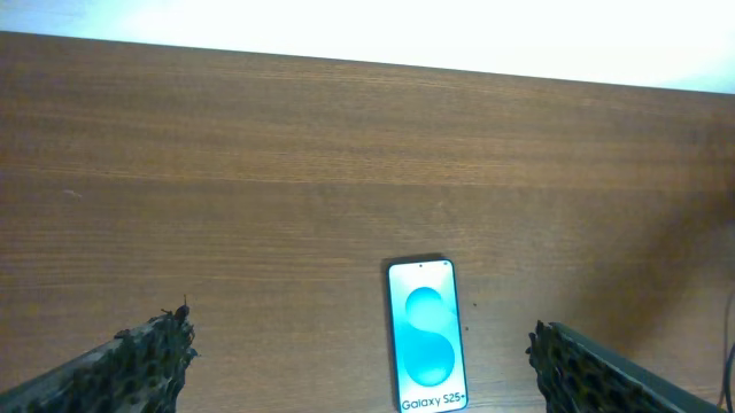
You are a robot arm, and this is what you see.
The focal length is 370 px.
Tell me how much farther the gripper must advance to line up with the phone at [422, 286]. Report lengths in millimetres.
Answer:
254 mm
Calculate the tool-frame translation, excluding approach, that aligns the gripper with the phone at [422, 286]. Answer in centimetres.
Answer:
5.8 cm right; 18.2 cm down
